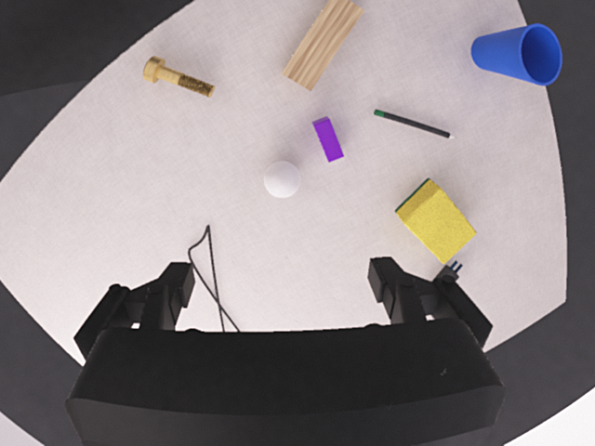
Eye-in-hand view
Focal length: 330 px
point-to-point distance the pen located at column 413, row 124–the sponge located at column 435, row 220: 126 millimetres
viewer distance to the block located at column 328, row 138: 364 millimetres
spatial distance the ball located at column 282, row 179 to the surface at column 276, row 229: 94 millimetres
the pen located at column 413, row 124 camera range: 376 millimetres
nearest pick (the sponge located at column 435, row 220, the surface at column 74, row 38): The sponge located at column 435, row 220
